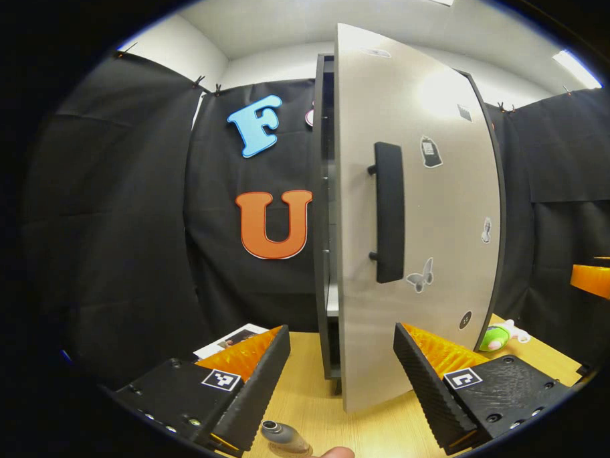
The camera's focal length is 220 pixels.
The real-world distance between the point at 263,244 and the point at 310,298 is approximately 30.2 centimeters.
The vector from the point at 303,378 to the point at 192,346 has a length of 58.2 centimeters.
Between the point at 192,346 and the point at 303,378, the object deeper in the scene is the point at 192,346.
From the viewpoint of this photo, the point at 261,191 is 84.0 centimeters away.
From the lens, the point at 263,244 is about 83.1 centimeters away.
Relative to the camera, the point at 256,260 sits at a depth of 83.4 centimeters.
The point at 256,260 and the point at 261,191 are 31.0 centimeters apart.
